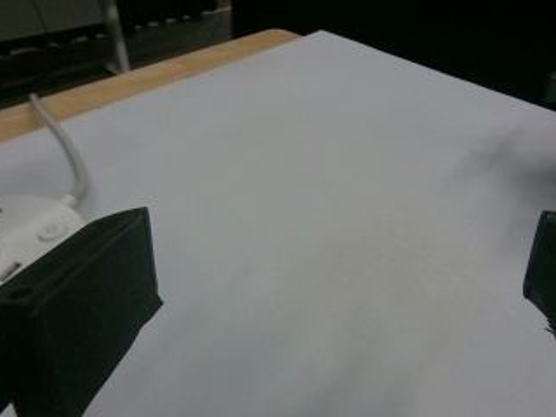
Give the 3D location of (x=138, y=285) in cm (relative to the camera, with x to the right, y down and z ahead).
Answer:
(-3.0, 1.6, 8.2)

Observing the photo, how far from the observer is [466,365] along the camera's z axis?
22.0 cm

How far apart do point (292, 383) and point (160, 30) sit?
2216 mm

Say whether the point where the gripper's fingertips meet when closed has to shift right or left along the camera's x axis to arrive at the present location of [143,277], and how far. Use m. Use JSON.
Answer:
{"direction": "left", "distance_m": 0.047}

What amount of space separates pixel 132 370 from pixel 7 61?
2062mm

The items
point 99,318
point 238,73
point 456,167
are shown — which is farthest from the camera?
point 238,73

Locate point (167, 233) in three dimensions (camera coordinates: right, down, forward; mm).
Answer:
(-81, 19, 286)

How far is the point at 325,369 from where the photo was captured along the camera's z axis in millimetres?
216

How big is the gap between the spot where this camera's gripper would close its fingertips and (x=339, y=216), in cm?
20.0

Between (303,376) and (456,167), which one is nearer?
(303,376)

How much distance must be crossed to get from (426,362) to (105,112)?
377 mm

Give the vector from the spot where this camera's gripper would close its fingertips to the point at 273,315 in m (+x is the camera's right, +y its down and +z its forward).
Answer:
(-0.020, 0.060, 0.127)

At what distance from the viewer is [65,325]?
64 mm

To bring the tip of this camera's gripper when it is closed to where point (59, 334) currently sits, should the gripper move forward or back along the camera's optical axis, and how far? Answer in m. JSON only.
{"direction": "back", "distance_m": 0.050}

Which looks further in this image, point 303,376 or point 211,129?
point 211,129

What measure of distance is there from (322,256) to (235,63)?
0.344 m

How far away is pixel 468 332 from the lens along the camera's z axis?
236 millimetres

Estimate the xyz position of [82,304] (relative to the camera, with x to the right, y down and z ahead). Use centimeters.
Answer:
(-3.4, 1.7, 6.7)

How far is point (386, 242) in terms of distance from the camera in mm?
291

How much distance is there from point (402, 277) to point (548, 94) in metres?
0.216

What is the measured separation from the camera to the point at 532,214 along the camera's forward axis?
32.3 centimetres

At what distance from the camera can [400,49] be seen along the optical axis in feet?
3.381

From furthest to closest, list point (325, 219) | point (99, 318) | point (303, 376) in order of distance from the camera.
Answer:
point (325, 219) > point (303, 376) > point (99, 318)

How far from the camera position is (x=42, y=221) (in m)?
0.247

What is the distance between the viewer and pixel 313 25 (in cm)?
121.2

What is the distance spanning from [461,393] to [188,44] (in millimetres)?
2055
